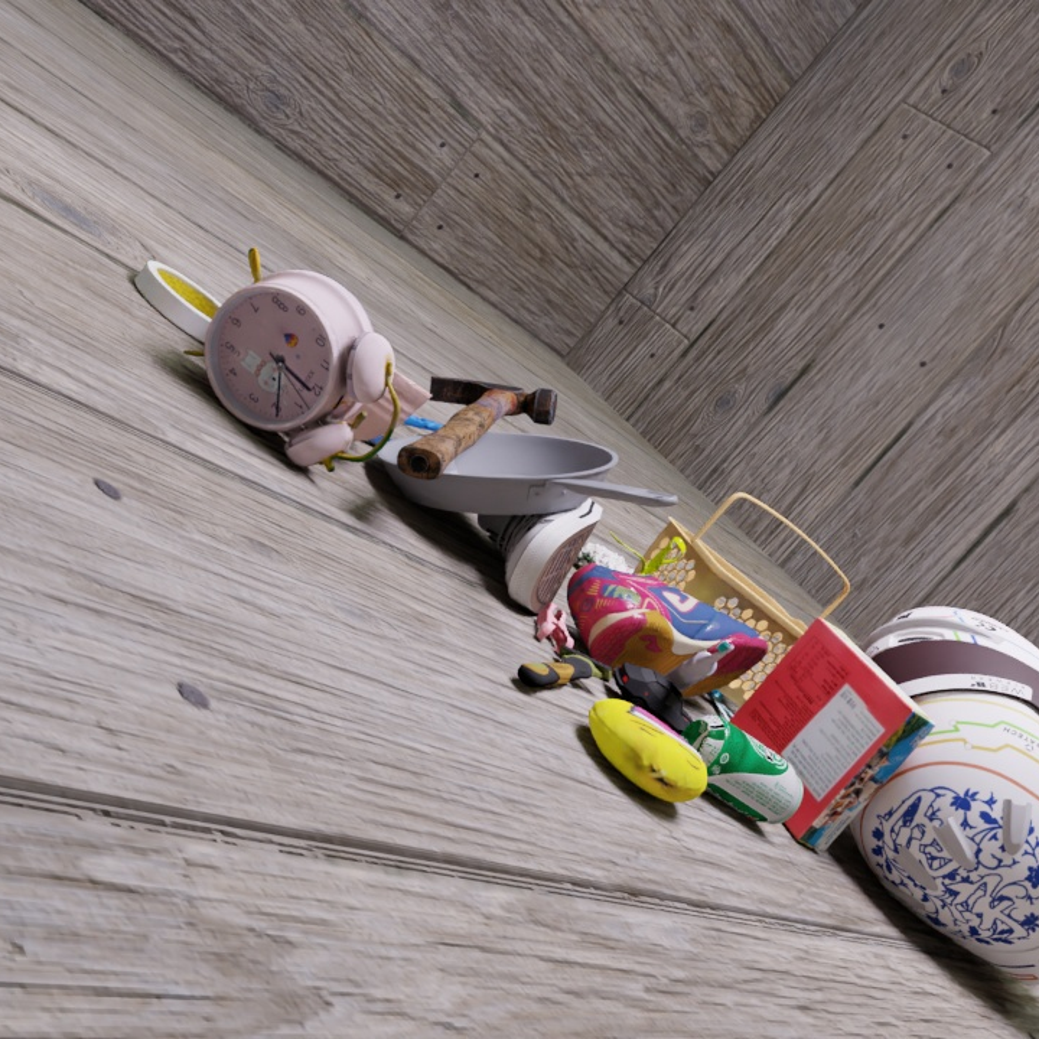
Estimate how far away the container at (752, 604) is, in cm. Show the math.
Opposite edges: (668, 520), (793, 643)
True size across the line of sight ≈ 17.0 cm
Size in the image = √((793 - 668)² + (643 - 520)²) = 175 px
Focal length ≈ 1320 px
Depth = focal length × true size / size in the image = 1320 × 17.0 / 175 = 128.2 cm
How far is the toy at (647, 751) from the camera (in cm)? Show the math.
Opposite edges: (589, 710), (702, 793)
True size across the line of sight ≈ 9.5 cm
Size in the image = √((702 - 589)² + (793 - 710)²) = 140 px
Depth = focal length × true size / size in the image = 1320 × 9.5 / 140 = 89.6 cm
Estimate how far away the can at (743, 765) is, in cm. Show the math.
Opposite edges: (682, 731), (798, 807)
True size across the line of sight ≈ 10.5 cm
Size in the image = √((798 - 682)² + (807 - 731)²) = 139 px
Depth = focal length × true size / size in the image = 1320 × 10.5 / 139 = 99.7 cm
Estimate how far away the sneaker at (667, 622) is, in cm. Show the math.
Opposite edges: (569, 581), (764, 656)
True size across the line of sight ≈ 18.3 cm
Size in the image = √((764 - 569)² + (656 - 581)²) = 209 px
Depth = focal length × true size / size in the image = 1320 × 18.3 / 209 = 115.6 cm
